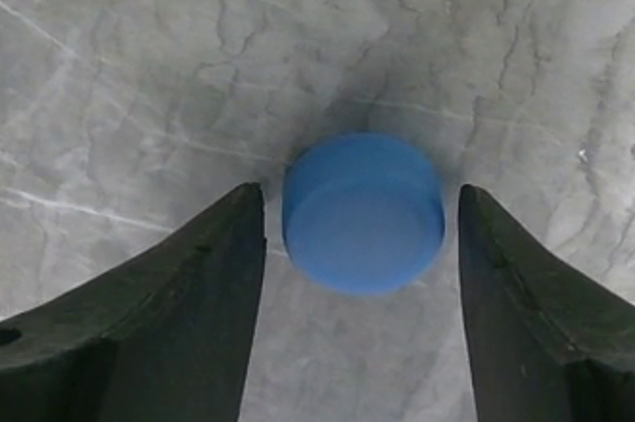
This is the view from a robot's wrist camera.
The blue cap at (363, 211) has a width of 0.030 meters.
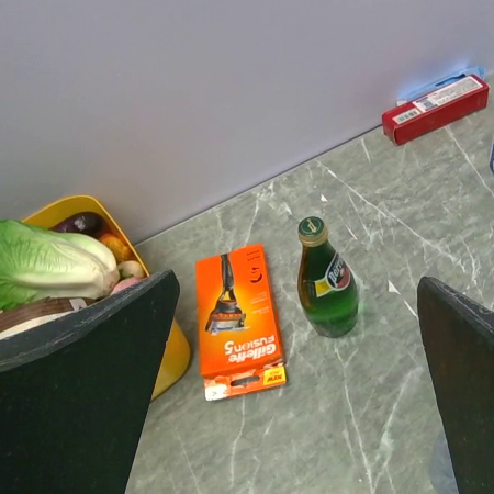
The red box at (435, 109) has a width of 0.062 meters.
